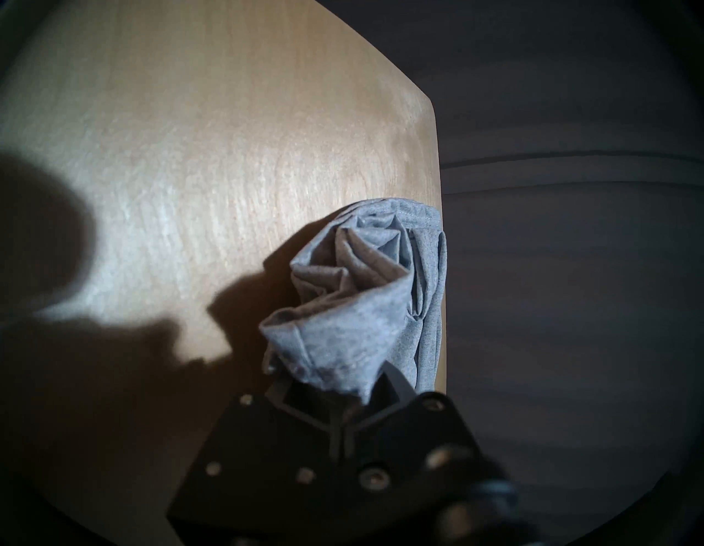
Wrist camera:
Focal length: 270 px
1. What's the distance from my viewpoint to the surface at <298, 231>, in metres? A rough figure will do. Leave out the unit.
0.11
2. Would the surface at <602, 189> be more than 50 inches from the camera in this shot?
Nope
